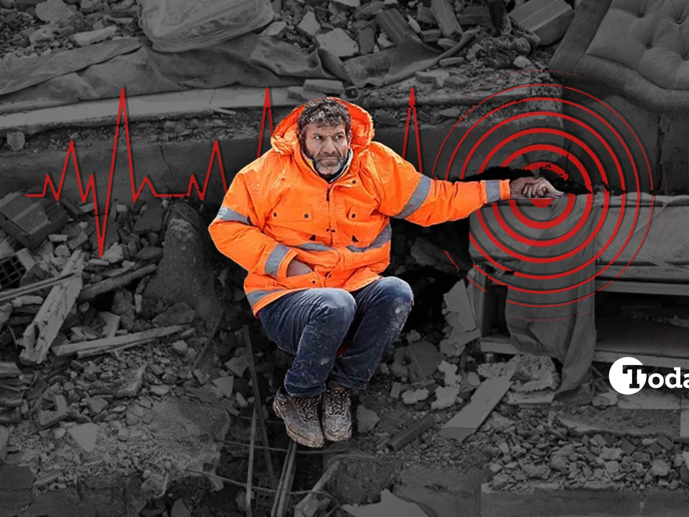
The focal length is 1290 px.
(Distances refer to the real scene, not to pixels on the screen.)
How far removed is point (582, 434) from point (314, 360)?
4.60ft

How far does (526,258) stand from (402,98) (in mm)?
1180

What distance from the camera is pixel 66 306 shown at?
6.61 metres

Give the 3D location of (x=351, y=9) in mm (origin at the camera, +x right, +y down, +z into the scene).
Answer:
(41, -1418, 7387)

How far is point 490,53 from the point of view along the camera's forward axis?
7041 mm

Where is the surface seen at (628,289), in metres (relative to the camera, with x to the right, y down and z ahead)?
(1.38, 0.15, 6.28)

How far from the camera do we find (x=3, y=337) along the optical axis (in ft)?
21.6

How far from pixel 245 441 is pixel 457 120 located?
2.00 meters

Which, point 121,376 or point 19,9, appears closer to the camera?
point 121,376

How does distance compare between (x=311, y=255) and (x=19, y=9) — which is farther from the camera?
(x=19, y=9)

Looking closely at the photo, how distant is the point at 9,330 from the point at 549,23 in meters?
3.31

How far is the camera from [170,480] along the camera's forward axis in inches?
247

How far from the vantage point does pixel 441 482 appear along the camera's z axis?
6350 mm

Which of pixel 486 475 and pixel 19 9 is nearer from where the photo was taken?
pixel 486 475

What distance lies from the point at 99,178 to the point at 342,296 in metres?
1.89

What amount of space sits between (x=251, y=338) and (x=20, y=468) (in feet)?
4.47

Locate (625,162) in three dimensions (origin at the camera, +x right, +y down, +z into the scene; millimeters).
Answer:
(1514, -517, 6972)

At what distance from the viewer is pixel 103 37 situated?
7.38m

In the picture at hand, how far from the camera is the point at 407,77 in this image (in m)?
7.07

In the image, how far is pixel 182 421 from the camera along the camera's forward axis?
643 centimetres

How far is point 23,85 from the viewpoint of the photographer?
23.8ft
